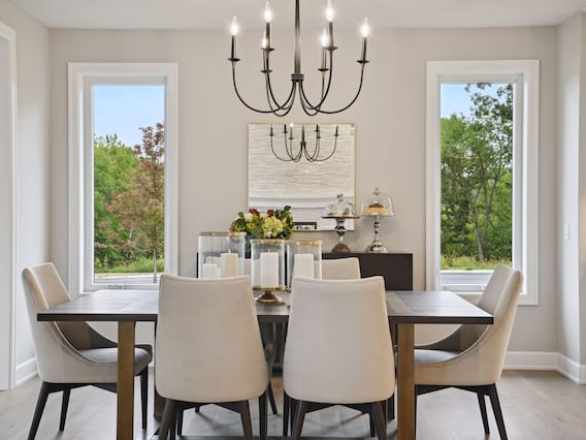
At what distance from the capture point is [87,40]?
4.95 meters

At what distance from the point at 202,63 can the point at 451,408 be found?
10.4ft

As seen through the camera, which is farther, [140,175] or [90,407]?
[140,175]

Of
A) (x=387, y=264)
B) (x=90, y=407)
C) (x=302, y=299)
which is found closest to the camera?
(x=302, y=299)

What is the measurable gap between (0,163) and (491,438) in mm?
3548

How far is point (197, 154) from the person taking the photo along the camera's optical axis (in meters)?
4.96

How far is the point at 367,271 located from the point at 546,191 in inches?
61.4

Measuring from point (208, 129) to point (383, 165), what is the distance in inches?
56.1

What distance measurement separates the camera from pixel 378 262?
4.66 m

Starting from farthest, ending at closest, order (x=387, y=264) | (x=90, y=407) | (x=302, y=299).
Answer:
(x=387, y=264), (x=90, y=407), (x=302, y=299)

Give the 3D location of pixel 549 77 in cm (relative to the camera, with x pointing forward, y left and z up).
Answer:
(487, -201, 111)

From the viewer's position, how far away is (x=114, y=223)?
5.12m

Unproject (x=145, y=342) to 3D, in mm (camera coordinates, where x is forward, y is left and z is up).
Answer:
(4998, 1188, -988)

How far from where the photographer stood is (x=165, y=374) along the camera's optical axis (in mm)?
2763

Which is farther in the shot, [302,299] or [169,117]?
[169,117]

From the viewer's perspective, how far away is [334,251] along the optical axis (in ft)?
15.5

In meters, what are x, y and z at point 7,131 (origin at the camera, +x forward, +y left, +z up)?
(4.23, 1.95, 0.60)

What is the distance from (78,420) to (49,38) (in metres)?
3.01

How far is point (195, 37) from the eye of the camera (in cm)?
495

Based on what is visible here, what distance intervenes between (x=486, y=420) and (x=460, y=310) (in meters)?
0.80

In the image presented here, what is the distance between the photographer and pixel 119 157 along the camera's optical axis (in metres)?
5.13

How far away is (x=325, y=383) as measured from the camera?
107 inches

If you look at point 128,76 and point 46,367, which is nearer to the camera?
point 46,367
